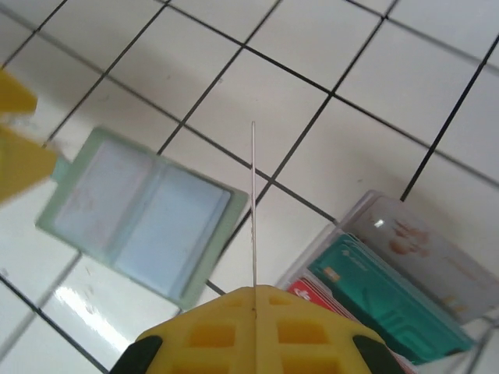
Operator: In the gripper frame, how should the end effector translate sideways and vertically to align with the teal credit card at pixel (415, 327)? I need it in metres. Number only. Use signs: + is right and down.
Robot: 0.098, 0.084
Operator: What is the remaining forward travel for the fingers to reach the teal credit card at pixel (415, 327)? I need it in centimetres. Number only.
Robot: 6.0
